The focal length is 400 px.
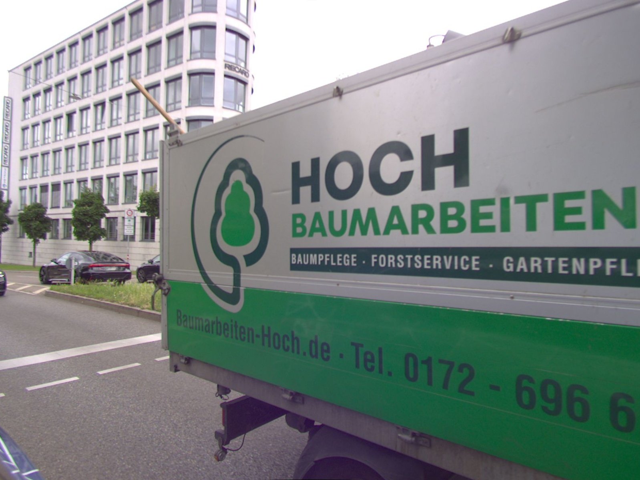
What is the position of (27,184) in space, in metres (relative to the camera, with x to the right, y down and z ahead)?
(-33.40, -6.20, 45.00)

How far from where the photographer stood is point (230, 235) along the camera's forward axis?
2.14 m

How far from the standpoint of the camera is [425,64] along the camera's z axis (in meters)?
1.19

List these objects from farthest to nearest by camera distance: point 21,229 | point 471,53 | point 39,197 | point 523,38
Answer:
point 21,229
point 39,197
point 471,53
point 523,38

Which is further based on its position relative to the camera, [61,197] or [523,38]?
[61,197]

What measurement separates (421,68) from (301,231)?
83cm

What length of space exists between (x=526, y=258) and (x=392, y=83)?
2.19ft

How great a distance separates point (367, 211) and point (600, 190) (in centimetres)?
66

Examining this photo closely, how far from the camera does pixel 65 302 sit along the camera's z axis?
1087cm

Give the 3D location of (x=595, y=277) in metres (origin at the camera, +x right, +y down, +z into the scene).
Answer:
(0.71, 0.09, 1.04)

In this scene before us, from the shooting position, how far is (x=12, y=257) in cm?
4650

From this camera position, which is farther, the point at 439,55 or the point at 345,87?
the point at 345,87

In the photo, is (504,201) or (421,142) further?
(421,142)

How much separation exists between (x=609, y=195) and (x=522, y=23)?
0.53m

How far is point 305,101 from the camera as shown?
5.20ft

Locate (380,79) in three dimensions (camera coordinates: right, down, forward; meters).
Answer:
(0.21, -0.54, 1.37)

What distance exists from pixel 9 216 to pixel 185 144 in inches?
2303

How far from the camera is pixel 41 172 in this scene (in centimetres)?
4322

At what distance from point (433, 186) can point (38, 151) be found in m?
53.8

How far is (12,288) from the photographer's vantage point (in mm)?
15547

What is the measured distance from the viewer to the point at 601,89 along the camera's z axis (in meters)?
1.03

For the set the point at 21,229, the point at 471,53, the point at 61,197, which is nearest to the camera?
the point at 471,53

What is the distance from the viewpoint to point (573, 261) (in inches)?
42.4
